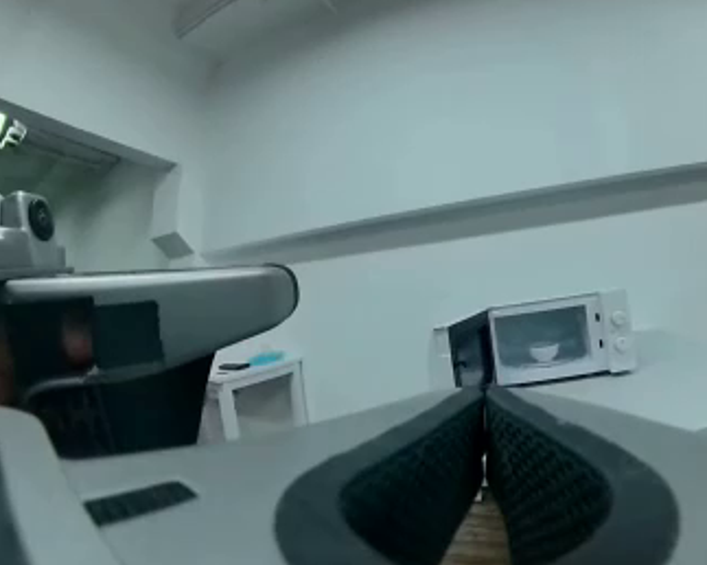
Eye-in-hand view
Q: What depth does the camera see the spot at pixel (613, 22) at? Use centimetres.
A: About 91.8 cm.
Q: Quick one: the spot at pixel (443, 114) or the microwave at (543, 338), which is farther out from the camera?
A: The spot at pixel (443, 114).
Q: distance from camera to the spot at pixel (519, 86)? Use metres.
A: About 1.207 m.
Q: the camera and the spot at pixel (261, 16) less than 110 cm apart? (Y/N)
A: N.
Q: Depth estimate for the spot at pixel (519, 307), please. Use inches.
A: About 32.7 in.
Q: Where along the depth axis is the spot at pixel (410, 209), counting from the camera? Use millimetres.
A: About 1517 mm.
